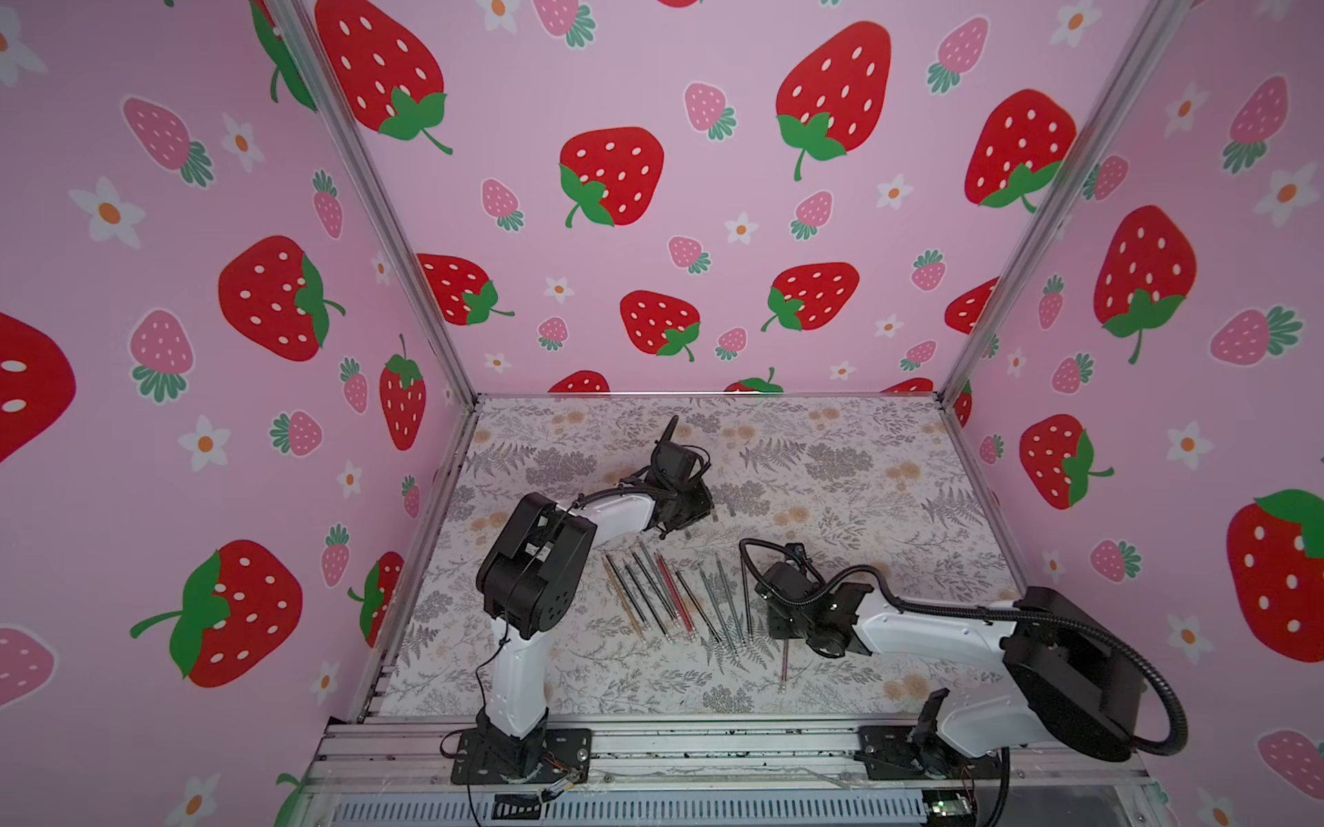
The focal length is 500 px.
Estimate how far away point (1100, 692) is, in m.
0.443
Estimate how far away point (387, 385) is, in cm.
95.0
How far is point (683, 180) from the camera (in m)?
0.886
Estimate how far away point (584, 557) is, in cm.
55.4
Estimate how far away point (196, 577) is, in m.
0.567
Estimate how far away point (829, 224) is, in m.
0.947
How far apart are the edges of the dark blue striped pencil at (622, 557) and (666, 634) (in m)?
0.165
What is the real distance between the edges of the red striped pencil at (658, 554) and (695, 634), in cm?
16.3
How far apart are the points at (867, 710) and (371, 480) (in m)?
0.903
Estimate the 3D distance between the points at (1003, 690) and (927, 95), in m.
0.849
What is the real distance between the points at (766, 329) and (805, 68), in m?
0.485
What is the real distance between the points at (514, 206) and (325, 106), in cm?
29.3
